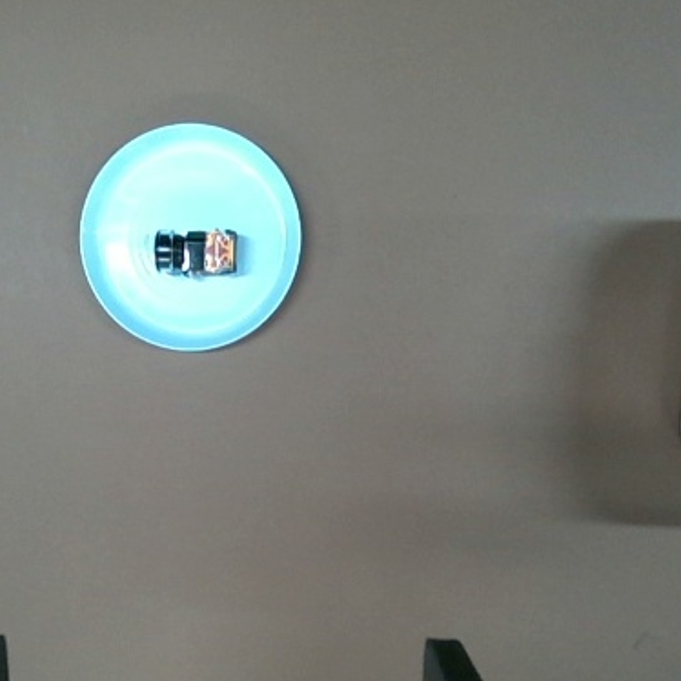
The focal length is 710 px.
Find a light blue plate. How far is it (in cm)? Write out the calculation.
Position in the image: (184, 175)
Endpoints: (191, 124), (191, 350)
Apparent size = 350 - 124 = 226 px
True size ≈ 18.5 cm
Distance = focal length × true size / apparent size = 710 × 18.5 / 226 = 58.1 cm
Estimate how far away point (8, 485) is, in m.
0.641
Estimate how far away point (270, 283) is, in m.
0.594
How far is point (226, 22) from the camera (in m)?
0.578
